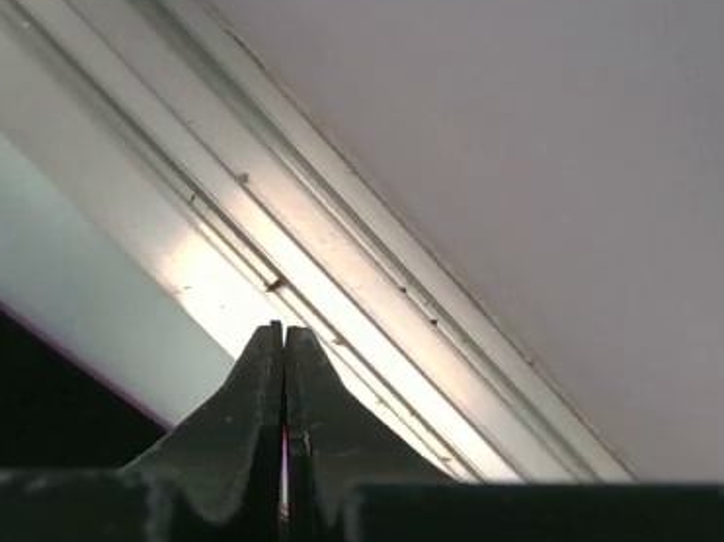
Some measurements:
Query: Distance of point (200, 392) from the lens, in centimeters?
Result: 20.3 cm
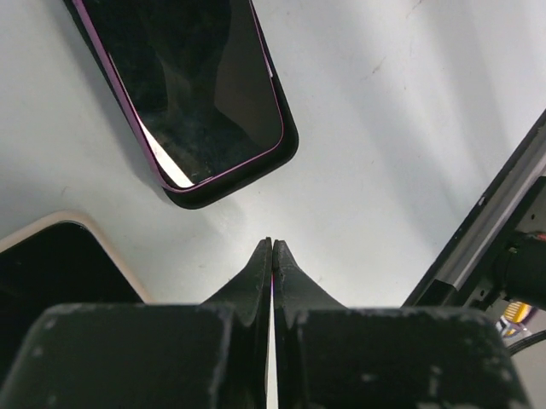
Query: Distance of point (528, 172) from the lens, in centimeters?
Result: 33.5 cm
